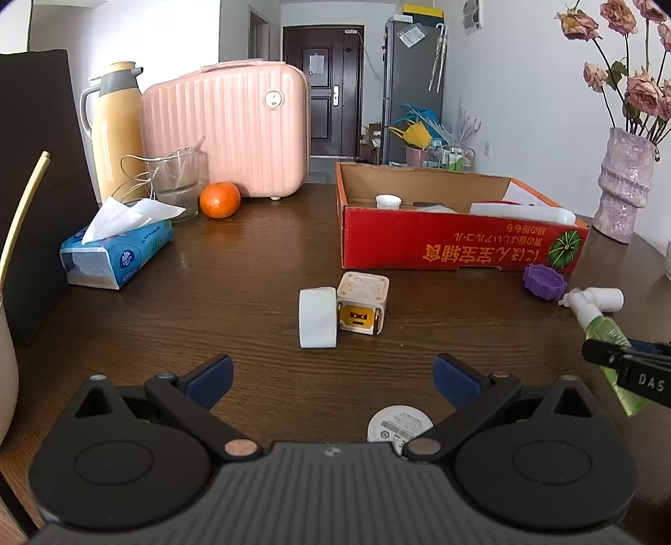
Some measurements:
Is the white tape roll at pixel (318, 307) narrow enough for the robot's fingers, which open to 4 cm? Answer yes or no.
yes
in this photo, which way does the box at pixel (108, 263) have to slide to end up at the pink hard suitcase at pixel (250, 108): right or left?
right
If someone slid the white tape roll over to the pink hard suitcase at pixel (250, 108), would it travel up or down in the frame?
up
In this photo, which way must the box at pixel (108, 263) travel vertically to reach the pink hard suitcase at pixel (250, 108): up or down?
up
